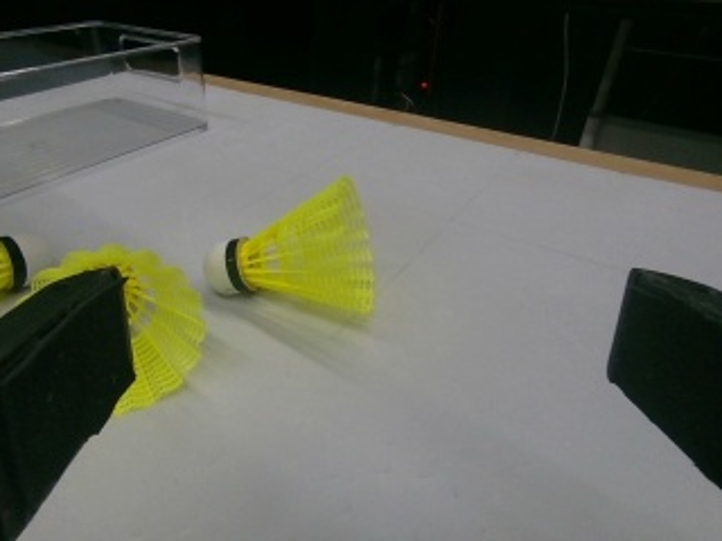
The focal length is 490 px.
> is point [441, 93] nearer to camera compared to point [569, 156]
no
> closest to cam between point [675, 86] and point [483, 82]? Reply in plain English.
The nearer one is point [675, 86].
> Where along the depth axis is point [483, 37], counting from the camera? Reply in plain English.
About 5.3 feet.
> How far is point [605, 143] from me, looking through this camera? Reply in plain English.
The camera is 4.9 feet from point [605, 143].
> What's the depth to point [551, 508]? Reply in plain English.
0.5 feet from the camera.
> I'd like to know the distance between point [483, 82] and point [569, 156]. Reply in plain English.
About 4.5 feet apart.
